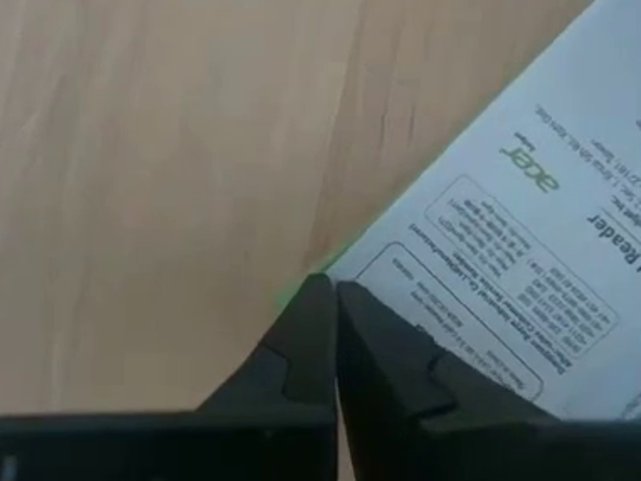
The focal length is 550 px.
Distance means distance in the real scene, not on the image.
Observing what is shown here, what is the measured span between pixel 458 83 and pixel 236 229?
0.180ft

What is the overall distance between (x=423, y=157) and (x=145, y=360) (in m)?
0.071

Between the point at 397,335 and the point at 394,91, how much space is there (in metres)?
0.054

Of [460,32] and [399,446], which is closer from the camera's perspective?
[399,446]

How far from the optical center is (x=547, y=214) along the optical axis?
10.1 cm

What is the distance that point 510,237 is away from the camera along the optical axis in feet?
0.333

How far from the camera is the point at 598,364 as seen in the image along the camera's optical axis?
100 mm

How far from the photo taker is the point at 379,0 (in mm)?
113

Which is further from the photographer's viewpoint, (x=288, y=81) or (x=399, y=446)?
(x=288, y=81)

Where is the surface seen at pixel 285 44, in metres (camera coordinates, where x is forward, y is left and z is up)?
(0.112, 0.007, 0.041)

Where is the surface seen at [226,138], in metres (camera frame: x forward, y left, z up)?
(0.112, 0.020, 0.021)

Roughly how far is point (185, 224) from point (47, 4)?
0.055 m

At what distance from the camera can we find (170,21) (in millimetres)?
111

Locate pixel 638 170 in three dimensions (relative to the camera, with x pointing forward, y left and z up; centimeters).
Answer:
(10.1, -5.7, 1.3)

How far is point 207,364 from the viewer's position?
0.369 feet

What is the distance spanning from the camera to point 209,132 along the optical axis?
0.112m

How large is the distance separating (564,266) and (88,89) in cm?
10.0

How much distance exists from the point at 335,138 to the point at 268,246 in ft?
0.086

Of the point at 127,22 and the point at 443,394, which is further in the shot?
the point at 127,22

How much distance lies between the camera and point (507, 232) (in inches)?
3.99

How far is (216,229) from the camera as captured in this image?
4.41 inches
